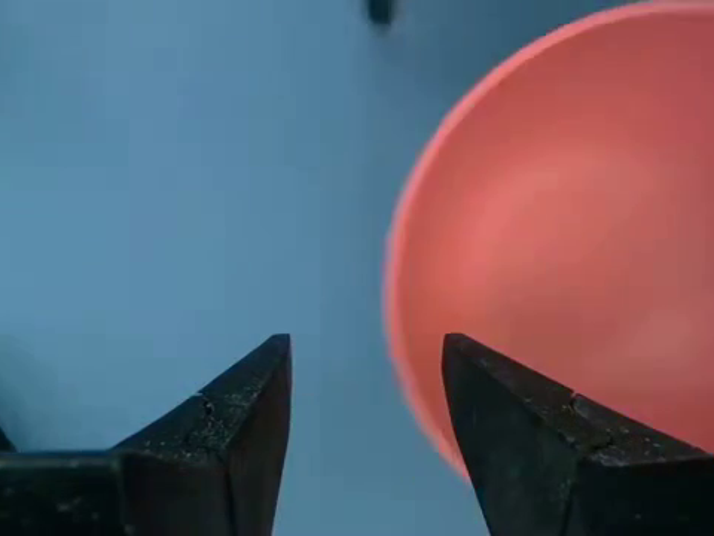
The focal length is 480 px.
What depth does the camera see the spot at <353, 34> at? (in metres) 0.243 m
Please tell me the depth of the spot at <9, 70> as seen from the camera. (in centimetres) 26.0 cm
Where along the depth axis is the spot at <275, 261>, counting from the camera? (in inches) 10.1 in
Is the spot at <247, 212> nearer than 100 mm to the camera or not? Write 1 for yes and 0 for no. 0
